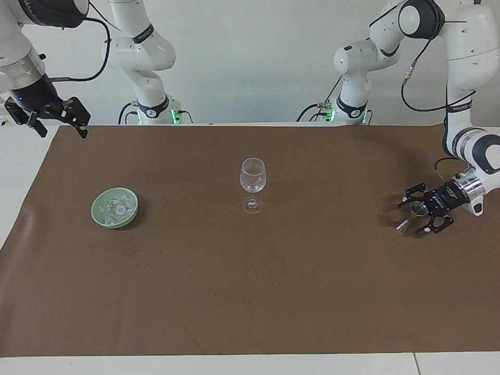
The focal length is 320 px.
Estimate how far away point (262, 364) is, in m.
0.77
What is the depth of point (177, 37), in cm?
159.0
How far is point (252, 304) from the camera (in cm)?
85.4
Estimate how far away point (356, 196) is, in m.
1.06
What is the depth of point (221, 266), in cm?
91.3
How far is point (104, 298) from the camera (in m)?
0.86
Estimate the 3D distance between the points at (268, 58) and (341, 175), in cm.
89.7
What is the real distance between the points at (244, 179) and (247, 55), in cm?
101.6
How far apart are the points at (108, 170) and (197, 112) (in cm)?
97.2
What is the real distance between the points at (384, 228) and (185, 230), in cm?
61.4
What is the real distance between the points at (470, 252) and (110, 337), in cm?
103.4
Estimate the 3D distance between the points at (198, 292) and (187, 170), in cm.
43.1
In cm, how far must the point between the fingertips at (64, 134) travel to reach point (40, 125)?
4.9
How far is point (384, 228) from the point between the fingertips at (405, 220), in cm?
6.8
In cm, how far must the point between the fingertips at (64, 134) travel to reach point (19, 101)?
13.9
